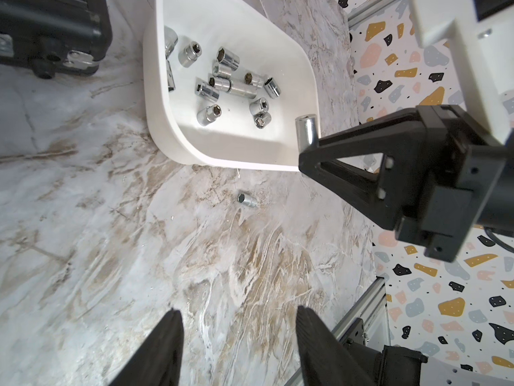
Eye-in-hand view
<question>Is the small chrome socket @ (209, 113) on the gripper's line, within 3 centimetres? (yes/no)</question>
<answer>No</answer>
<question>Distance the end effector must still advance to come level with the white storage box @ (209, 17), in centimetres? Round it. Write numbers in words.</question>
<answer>Twenty-three centimetres</answer>
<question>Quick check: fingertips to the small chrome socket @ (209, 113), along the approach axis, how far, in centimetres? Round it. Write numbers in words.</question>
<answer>Nineteen centimetres</answer>
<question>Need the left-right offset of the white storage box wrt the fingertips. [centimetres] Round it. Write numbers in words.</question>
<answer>Left by three centimetres</answer>
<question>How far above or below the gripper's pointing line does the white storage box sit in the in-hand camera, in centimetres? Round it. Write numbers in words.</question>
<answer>Up by thirteen centimetres</answer>
